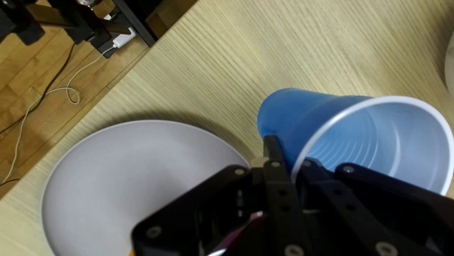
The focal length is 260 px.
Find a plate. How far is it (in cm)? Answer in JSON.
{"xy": [133, 166], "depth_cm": 30.1}
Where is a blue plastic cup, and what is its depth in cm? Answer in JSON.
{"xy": [385, 133], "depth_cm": 17.7}
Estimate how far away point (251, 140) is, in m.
0.308
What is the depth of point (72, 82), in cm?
95.9
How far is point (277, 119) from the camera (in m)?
0.180
